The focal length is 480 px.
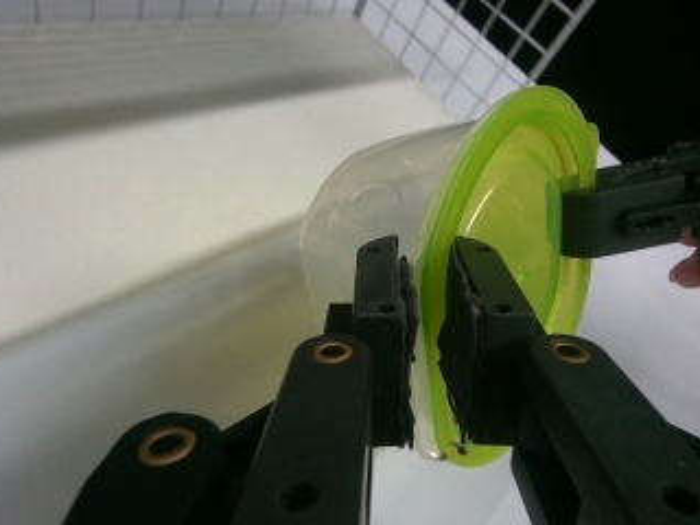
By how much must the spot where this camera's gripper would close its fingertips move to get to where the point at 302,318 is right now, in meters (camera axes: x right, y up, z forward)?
(-0.038, -0.018, 0.107)

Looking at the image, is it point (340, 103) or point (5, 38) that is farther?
point (340, 103)

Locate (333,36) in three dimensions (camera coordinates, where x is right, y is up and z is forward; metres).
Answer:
(-0.012, 0.167, 0.351)

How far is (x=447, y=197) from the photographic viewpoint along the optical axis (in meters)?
0.110

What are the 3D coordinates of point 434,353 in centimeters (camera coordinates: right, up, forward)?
(1.9, -2.1, 10.6)

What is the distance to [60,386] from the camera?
0.550ft

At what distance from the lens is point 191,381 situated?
185 millimetres

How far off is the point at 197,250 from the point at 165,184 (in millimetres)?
37

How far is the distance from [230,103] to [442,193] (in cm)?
18.8

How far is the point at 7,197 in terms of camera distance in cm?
18.4

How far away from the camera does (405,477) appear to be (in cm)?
19.3

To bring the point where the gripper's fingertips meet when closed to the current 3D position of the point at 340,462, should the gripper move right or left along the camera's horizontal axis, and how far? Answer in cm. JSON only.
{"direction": "left", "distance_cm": 1.8}

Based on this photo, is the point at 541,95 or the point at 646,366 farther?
the point at 646,366

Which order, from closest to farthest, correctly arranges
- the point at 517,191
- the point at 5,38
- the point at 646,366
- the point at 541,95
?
the point at 541,95 → the point at 517,191 → the point at 5,38 → the point at 646,366

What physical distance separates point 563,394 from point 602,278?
312 millimetres

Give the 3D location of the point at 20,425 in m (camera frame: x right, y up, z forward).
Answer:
(-0.105, -0.052, 0.157)

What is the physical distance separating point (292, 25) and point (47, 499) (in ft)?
1.015

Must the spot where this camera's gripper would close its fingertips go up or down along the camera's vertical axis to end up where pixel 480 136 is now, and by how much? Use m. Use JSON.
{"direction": "up", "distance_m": 0.039}

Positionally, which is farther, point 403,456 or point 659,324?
point 659,324

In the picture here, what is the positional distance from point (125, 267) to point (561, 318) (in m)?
0.166

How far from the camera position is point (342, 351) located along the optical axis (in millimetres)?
74

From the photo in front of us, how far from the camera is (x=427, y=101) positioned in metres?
0.353

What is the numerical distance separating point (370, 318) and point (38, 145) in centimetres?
19.0

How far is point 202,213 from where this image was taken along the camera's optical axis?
0.215 metres

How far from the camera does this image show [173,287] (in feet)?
0.672

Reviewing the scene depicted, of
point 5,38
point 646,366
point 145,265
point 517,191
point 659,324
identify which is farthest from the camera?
point 659,324

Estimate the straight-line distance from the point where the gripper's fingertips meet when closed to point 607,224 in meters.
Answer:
0.083
